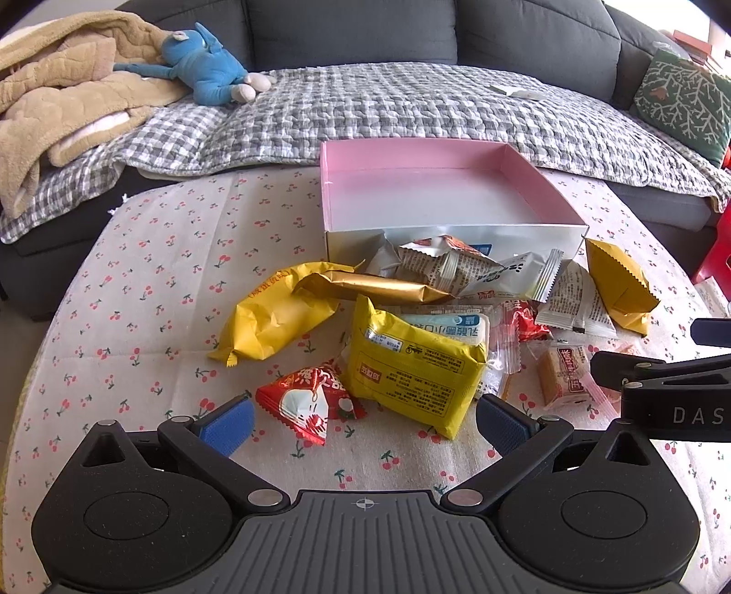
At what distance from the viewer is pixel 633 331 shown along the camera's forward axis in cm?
24.8

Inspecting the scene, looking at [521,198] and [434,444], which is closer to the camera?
[434,444]

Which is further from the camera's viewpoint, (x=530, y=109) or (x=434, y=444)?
(x=530, y=109)

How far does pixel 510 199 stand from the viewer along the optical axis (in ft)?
1.232

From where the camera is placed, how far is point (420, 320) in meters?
0.219

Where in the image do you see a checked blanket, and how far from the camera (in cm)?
(388, 105), 43.7 cm

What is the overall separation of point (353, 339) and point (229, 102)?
2.091 ft

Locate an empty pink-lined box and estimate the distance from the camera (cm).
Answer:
[439,192], 37.9 cm

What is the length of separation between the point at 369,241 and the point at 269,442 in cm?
16.6

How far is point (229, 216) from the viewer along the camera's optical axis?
36.3 cm

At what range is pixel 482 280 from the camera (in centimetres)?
23.1

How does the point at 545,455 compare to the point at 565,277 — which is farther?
the point at 565,277

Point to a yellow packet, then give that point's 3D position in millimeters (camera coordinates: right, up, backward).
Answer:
[411, 370], at (26, -30, -188)

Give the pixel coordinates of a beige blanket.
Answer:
(59, 105)

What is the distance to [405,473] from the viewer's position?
0.189m

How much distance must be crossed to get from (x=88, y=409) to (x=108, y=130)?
0.573 metres

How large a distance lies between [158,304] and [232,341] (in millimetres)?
147

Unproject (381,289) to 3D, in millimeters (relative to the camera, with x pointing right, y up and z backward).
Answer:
(10, 17, -214)

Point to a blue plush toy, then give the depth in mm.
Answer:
(205, 68), 531 mm

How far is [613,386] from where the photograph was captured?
133 millimetres

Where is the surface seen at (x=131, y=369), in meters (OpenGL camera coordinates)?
(-0.196, -0.045, -0.235)

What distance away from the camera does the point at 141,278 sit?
0.304 meters

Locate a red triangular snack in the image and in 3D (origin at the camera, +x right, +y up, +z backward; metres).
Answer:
(306,401), at (-0.033, -0.048, -0.186)
